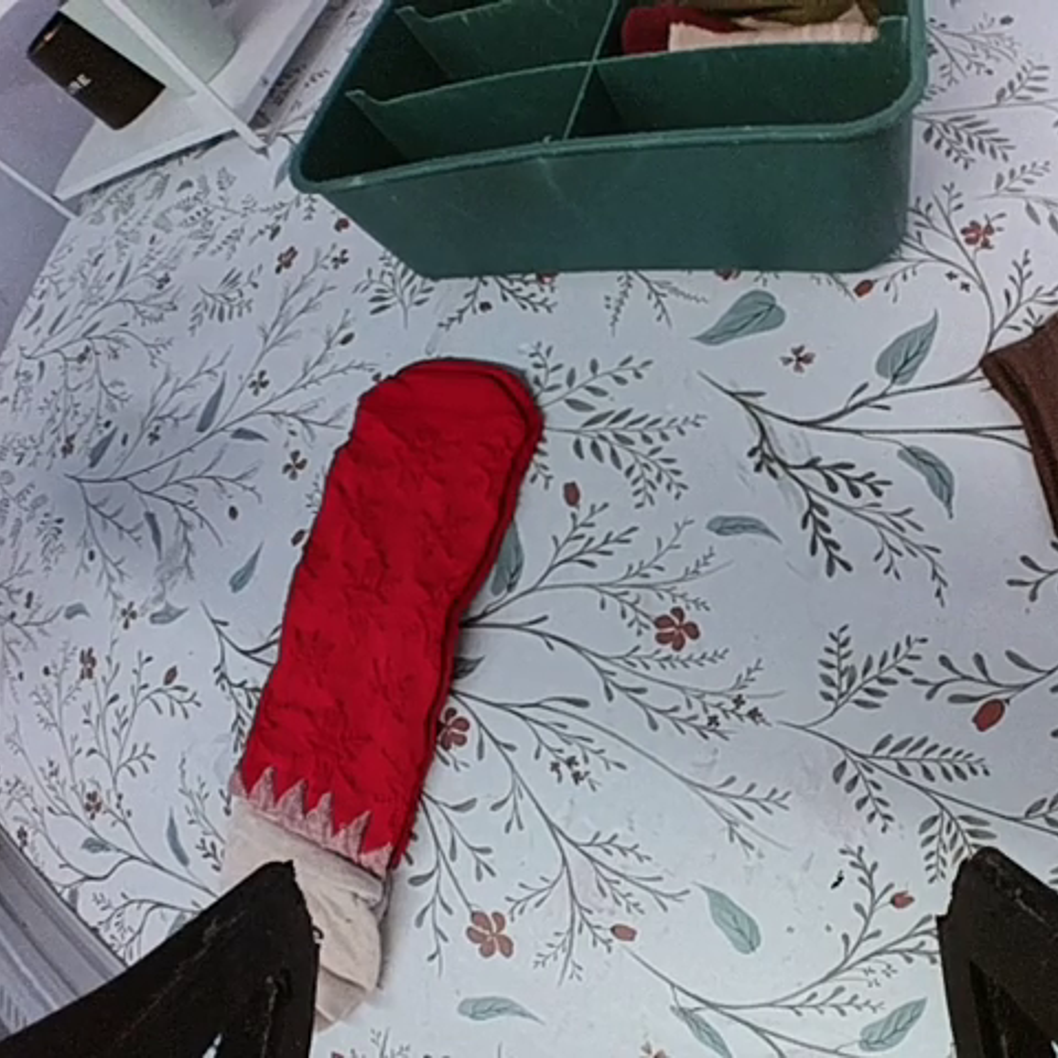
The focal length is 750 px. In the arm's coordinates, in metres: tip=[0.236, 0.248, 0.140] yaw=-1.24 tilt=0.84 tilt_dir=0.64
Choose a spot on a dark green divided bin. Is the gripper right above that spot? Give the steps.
Dark green divided bin: pixel (488, 133)
Going straight down, the gripper lands at: (771, 834)
Error right in the picture ≈ -0.084 m
Error up in the picture ≈ 0.269 m
Picture right, in the arm's axes = (cos(yaw), sin(yaw)) = (cos(-1.24), sin(-1.24)) = (0.325, -0.946)
Picture up, in the arm's axes = (-sin(yaw), cos(yaw)) = (0.946, 0.325)
Move = error right * picture right + error up * picture up = -0.084 * (0.325, -0.946) + 0.269 * (0.946, 0.325) = (0.227, 0.167) m
Goal = tip + move = (0.236, 0.248) + (0.227, 0.167) = (0.463, 0.415) m
Distance to move = sqrt(0.227^2 + 0.167^2) = 0.282 m
Lined up (within 0.02 m)? 0.282 >= 0.02, so no
